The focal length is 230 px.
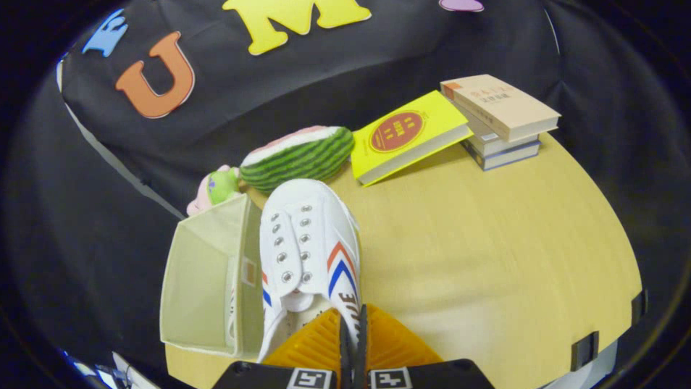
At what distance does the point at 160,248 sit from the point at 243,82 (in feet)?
2.311

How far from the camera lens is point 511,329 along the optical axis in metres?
0.145

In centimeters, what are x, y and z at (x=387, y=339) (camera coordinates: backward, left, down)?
(-9.1, -2.0, 8.0)

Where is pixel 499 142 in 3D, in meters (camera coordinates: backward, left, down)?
(-0.259, -0.207, -0.086)

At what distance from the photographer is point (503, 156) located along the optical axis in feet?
0.915

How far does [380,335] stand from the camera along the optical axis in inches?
3.73

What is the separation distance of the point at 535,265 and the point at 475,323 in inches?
3.99

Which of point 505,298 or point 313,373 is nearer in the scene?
point 313,373

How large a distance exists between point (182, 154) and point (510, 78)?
103.2cm

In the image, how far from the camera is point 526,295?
16.3 cm

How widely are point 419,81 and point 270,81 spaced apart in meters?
0.385

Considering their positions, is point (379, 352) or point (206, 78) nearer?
point (379, 352)

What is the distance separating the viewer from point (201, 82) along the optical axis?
1.450 feet

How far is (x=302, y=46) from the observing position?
446 mm

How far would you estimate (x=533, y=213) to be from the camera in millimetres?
225

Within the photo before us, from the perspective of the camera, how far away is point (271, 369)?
0.059 meters

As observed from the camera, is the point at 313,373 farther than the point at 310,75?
No
